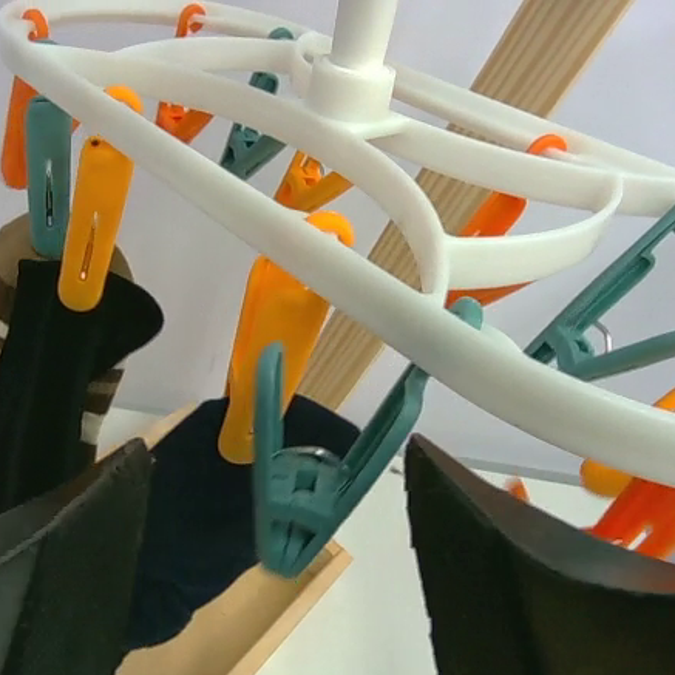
Query: With y growing downward, would a filter keeping objects whose y is smaller than the y of the orange clip located at (104, 176) keep the teal clip located at (618, 281)?
Result: no
Query: From the camera's viewpoint, should the brown striped sock located at (11, 246) be moved left or right to close the sideways gap to the teal clip located at (618, 281)?
Result: right
Query: Is the brown striped sock located at (11, 246) inside a full-height crop that spans from the image's right edge to the gripper?
Result: no
Query: If the gripper visits the teal clip located at (618, 281) and then comes home, is the homeward part of the trip rightward as seen from the wrist camera?
Result: no
